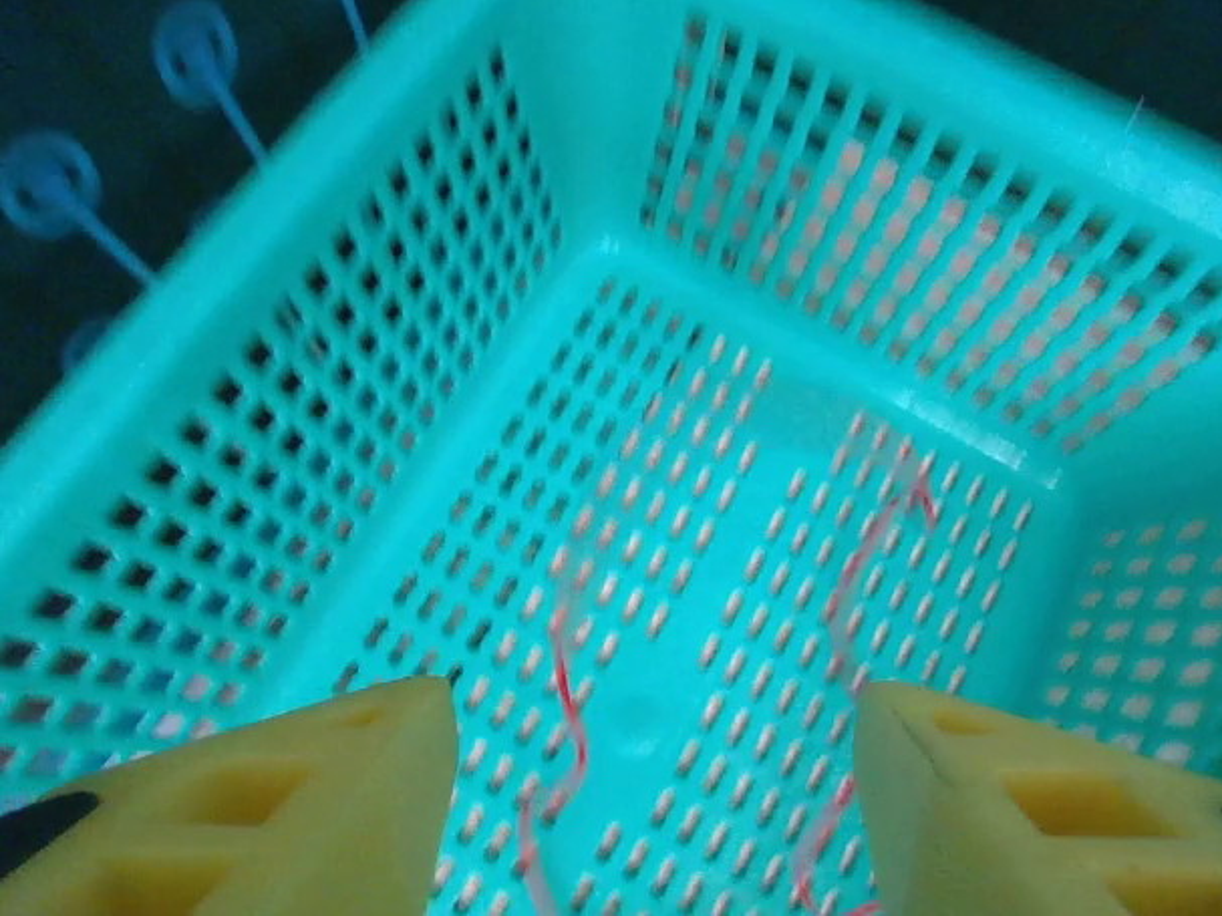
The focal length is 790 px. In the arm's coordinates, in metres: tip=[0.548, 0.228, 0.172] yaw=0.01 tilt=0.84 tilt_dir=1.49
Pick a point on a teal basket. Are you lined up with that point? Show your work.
Teal basket: at (651, 240)
Spot straight below the gripper: (604, 725)
Gap right in the image ≈ 0.012 m
Gap up in the image ≈ 0.158 m
Image right, in the arm's axes = (cos(yaw), sin(yaw)) = (cos(0.01), sin(0.01)) = (1.000, 0.010)
Image up, in the arm's axes = (-sin(yaw), cos(yaw)) = (-0.010, 1.000)
Move = gap right × image right + gap up × image up = 0.012 × (1.000, 0.010) + 0.158 × (-0.010, 1.000) = (0.010, 0.158) m
Target = tip + move = (0.548, 0.228) + (0.010, 0.158) = (0.558, 0.386) m
Distance to move = √(0.010² + 0.158²) = 0.158 m
Lined up (within 0.02 m)? 0.158 ≥ 0.02, so no
